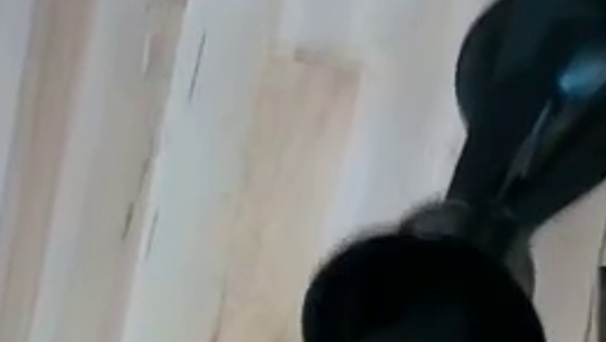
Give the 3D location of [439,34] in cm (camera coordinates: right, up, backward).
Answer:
(6.7, 6.7, -37.2)

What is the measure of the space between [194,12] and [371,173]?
11.7 cm

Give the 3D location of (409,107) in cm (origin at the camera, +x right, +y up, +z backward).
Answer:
(5.2, 3.1, -37.4)

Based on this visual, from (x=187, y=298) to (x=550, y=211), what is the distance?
27.6 centimetres

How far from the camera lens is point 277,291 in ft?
1.266

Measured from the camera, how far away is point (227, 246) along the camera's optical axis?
1.284 ft

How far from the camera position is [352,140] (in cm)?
38.0

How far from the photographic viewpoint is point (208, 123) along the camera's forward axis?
15.54 inches

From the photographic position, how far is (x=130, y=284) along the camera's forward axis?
40.1 centimetres

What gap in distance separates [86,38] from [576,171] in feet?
1.041

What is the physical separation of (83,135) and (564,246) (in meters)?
0.241

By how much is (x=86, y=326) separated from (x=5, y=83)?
0.125 m

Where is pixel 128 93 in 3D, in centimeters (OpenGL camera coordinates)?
(-8.2, 3.8, -40.3)

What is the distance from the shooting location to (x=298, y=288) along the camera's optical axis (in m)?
0.384

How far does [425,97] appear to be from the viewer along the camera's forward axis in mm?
373

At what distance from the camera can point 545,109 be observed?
0.138 meters

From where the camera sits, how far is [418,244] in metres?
0.097

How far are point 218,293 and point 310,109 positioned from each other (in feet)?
0.328

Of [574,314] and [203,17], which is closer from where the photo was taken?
[574,314]
